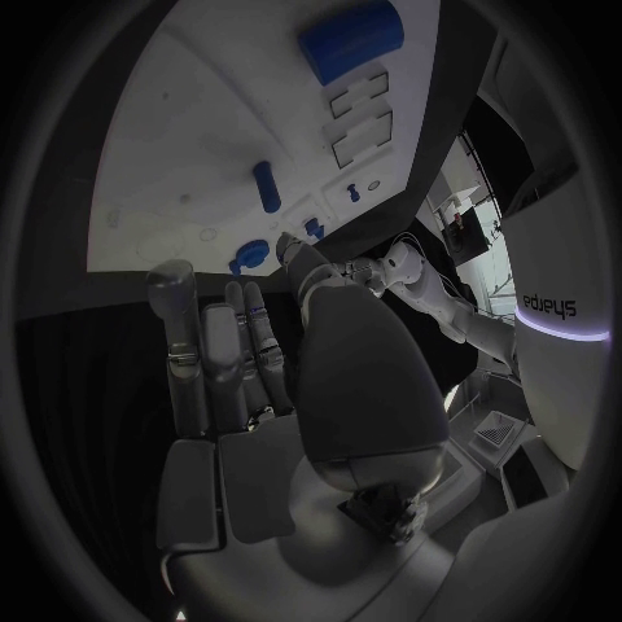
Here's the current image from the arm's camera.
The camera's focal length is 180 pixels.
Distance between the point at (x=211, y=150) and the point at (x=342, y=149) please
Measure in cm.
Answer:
~12 cm
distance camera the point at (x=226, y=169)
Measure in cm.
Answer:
~12 cm
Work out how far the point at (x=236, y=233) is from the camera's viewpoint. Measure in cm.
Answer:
~22 cm
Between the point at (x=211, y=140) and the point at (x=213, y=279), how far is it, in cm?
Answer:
~25 cm
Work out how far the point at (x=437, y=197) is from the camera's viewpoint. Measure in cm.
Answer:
~117 cm
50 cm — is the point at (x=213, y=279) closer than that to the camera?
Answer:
yes
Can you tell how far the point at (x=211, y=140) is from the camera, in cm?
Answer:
~9 cm
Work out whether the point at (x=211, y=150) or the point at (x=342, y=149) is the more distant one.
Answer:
the point at (x=342, y=149)
